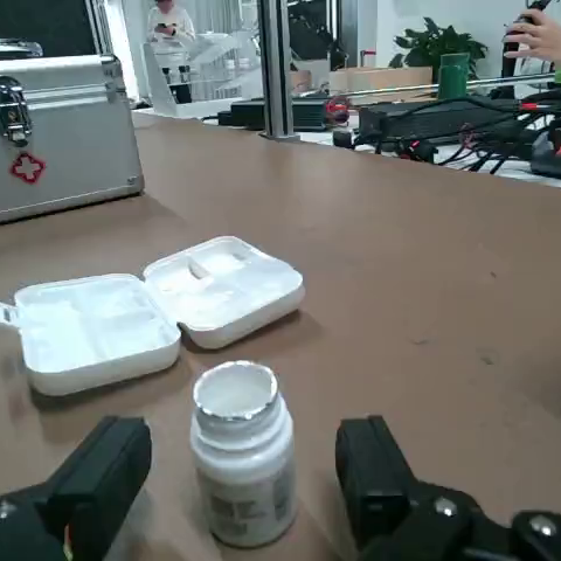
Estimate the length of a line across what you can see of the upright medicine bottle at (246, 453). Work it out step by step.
True size: about 3.1 cm
Edge pixels: (193, 455), (294, 452)
Size in the image = sqrt((294 - 193)^2 + (455 - 452)^2) = 101 px
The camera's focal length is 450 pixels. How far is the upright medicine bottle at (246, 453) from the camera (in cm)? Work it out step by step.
Distance = focal length * true size / size in the image = 450 * 3.1 / 101 = 13.8 cm
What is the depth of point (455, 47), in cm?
342.2
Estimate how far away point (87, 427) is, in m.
0.203
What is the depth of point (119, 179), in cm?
53.6
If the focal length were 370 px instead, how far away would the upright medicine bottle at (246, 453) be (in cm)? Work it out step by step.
Distance = focal length * true size / size in the image = 370 * 3.1 / 101 = 11.4 cm
